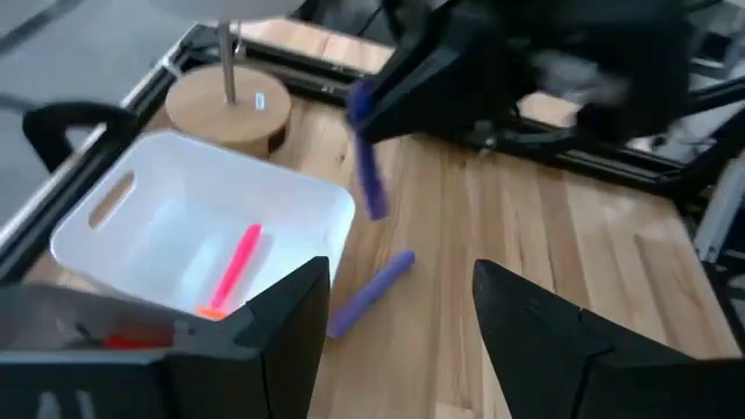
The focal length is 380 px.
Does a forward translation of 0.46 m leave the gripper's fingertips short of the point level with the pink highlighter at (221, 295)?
no
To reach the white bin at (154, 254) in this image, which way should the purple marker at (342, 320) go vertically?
up
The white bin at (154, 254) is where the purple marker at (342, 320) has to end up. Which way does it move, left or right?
left
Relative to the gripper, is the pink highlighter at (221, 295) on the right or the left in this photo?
left
